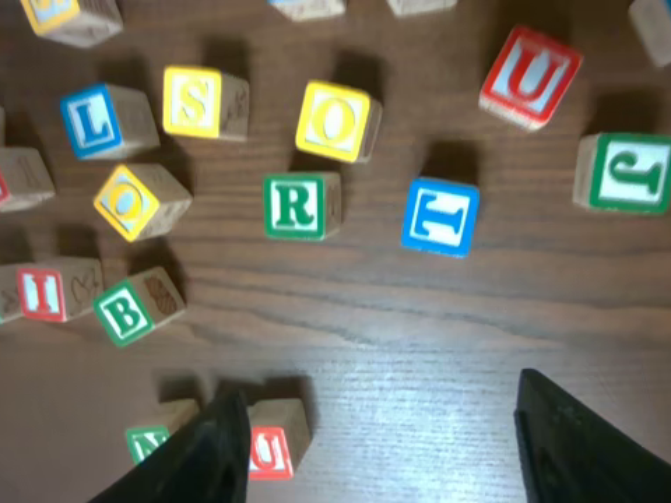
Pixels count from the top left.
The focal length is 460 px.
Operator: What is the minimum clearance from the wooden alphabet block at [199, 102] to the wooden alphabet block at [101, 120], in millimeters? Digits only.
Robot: 24
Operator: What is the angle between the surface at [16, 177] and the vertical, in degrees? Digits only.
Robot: 1
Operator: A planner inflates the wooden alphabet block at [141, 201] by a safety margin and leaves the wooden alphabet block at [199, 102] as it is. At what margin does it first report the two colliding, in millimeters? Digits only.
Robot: 27
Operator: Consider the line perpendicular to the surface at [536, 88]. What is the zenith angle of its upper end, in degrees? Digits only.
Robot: 0
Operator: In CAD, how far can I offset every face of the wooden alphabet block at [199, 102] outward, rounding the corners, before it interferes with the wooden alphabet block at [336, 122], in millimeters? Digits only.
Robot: 37
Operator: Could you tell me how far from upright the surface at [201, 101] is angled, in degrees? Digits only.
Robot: 90
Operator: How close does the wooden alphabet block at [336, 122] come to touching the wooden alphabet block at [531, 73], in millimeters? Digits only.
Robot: 44
